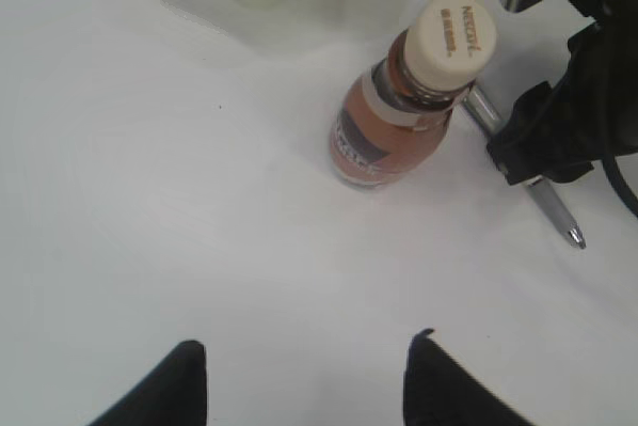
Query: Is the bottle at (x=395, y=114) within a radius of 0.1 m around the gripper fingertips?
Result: no
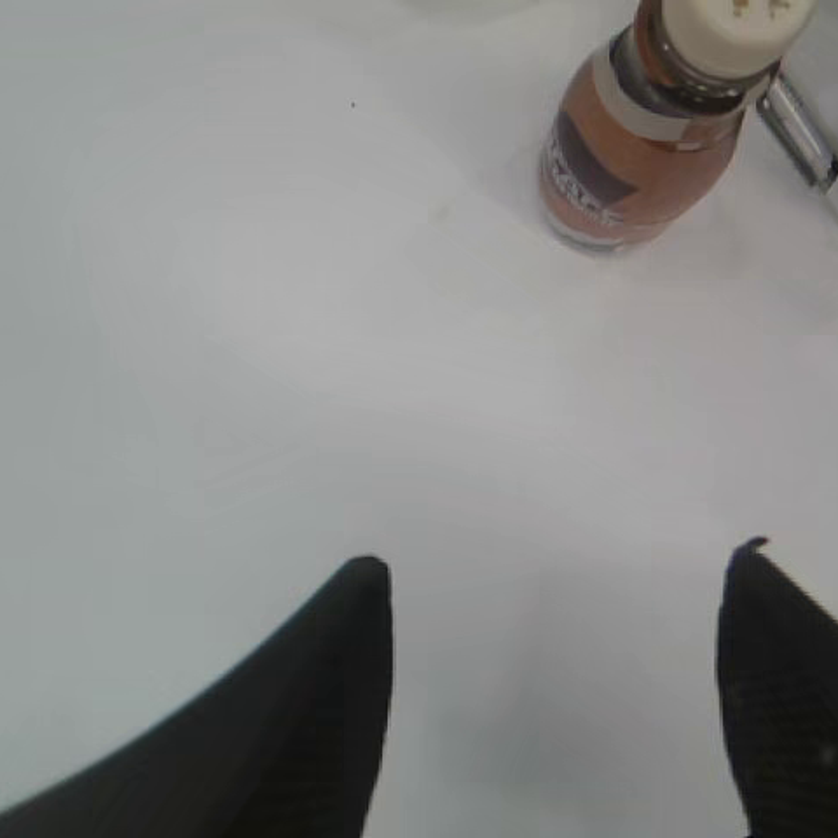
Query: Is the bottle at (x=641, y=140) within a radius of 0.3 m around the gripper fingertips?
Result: yes
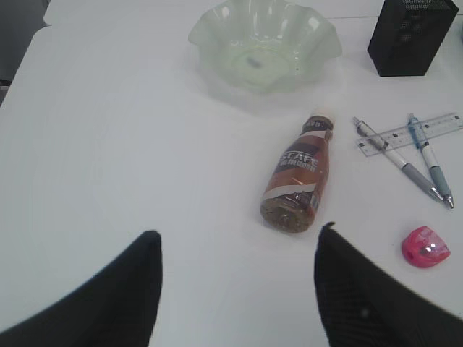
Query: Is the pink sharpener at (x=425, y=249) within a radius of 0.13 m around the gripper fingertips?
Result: no
